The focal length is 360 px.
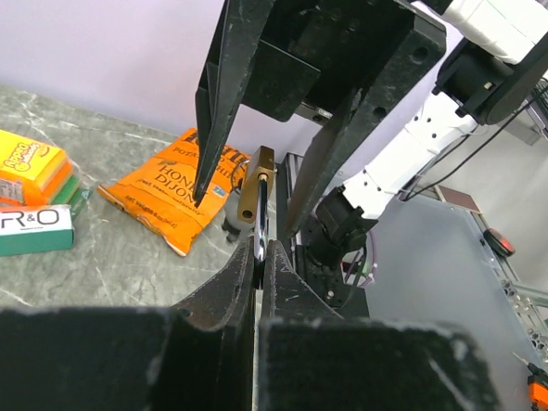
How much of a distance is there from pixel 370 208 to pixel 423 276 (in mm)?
284

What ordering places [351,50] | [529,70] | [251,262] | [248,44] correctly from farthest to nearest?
[529,70], [351,50], [248,44], [251,262]

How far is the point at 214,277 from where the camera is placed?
0.333 feet

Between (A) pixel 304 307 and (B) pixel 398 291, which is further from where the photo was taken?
(B) pixel 398 291

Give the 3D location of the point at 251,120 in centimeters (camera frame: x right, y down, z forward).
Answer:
(-4.8, -18.4, 78.4)

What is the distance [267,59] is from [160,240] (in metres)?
0.424

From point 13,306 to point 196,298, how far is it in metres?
0.452

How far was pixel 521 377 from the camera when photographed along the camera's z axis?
0.630 metres

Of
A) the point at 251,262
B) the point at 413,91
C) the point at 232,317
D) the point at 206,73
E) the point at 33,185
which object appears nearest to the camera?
the point at 232,317

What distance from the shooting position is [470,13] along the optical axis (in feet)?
1.037

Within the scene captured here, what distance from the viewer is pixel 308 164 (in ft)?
0.699

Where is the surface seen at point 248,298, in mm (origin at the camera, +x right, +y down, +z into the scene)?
(-6, 22, 88)

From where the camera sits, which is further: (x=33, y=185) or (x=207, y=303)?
(x=33, y=185)

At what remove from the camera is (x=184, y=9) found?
2.052 ft

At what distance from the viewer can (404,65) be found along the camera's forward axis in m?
0.167

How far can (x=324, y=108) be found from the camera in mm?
225

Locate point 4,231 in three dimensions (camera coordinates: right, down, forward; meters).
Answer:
(-0.325, 0.031, 0.437)

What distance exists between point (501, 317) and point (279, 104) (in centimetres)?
73.5

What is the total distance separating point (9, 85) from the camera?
674 millimetres

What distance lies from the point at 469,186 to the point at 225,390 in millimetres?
1150

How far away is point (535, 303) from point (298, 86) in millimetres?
869

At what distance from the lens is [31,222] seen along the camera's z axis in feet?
1.502

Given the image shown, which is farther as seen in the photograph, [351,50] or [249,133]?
[249,133]
